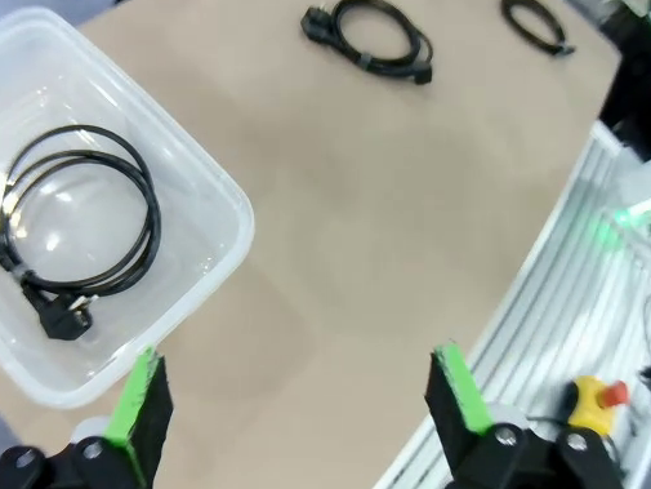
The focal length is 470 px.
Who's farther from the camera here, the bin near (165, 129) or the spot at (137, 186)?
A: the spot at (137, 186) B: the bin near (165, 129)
A
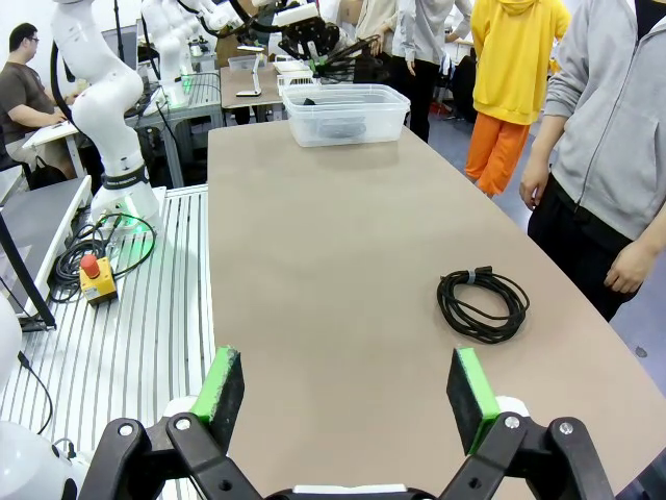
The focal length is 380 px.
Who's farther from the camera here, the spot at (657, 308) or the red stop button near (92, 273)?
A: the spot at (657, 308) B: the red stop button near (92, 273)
A
